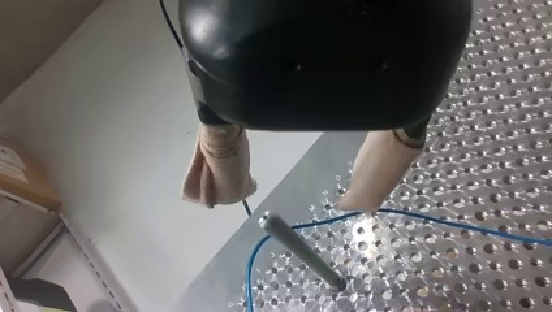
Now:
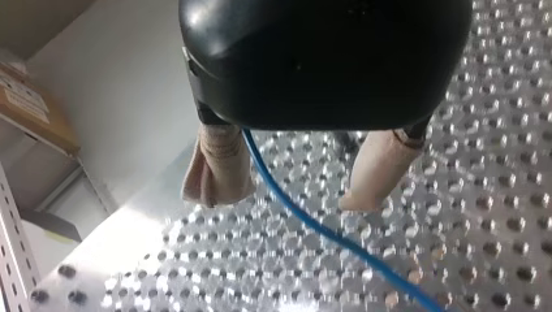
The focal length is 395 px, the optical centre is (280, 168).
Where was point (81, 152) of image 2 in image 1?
[62, 208]
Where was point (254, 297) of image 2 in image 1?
out of view
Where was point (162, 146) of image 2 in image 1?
[144, 196]
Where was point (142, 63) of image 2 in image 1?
[117, 111]
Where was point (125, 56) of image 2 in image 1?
[99, 104]
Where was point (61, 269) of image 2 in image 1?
out of view
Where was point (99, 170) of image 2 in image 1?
[82, 225]
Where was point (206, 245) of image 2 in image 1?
out of view
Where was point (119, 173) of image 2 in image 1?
[102, 227]
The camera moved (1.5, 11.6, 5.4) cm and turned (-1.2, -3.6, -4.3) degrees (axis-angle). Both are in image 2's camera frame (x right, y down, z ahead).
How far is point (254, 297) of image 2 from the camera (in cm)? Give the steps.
Same point in image 1: out of view, so can't triangulate
Depth ≈ 26.2 cm
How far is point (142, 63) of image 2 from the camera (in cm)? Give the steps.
Same point in image 1: (117, 111)
Lens distortion: small
Corrected for the turn = (117, 111) rotated by (1.2, 3.6, 4.3) degrees = (150, 93)
Shift in y = 93 − 63 = 30 px
Pixels from centre = 93 − 168 = -75 px
Depth = (focal length × move down − pixels from centre × move ahead) / shift = (395 × 11.6 − (-75) × 5.4) / 30 = (4582 − (-405)) / 30 = 4987 / 30 = 166.2 cm
